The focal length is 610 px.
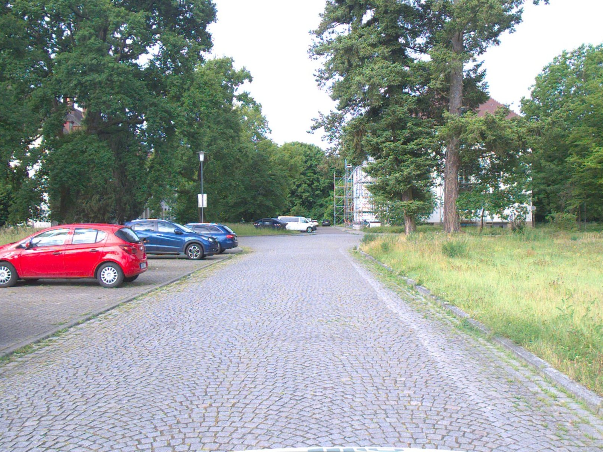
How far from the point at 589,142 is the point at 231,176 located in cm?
4782

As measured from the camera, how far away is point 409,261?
18.5 metres

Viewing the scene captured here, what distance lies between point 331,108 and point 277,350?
117 feet

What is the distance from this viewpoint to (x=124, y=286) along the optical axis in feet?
49.3

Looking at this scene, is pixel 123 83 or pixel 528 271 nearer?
pixel 528 271

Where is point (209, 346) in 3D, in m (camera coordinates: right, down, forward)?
(-1.08, 1.36, 7.24)

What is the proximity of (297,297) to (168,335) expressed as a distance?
3.88m

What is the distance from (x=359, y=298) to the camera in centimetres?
1150

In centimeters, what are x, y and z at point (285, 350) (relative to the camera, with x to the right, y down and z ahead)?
(-18, 136, 695)

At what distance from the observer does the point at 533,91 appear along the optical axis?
61010mm

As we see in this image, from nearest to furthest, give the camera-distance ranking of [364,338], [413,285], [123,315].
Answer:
[364,338] < [123,315] < [413,285]

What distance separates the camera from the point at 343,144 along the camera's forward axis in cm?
4083

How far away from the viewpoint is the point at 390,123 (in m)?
37.0

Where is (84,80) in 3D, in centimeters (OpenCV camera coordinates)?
(-1438, -921, 4084)

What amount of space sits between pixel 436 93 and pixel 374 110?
15.3 ft

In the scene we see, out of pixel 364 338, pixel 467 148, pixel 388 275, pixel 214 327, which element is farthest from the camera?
pixel 467 148

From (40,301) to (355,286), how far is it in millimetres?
6558

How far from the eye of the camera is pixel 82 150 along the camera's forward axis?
42515mm

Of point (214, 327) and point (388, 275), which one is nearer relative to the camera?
point (214, 327)

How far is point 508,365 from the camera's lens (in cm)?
639

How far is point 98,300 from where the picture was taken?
12.4 metres

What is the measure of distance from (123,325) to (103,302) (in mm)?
3001
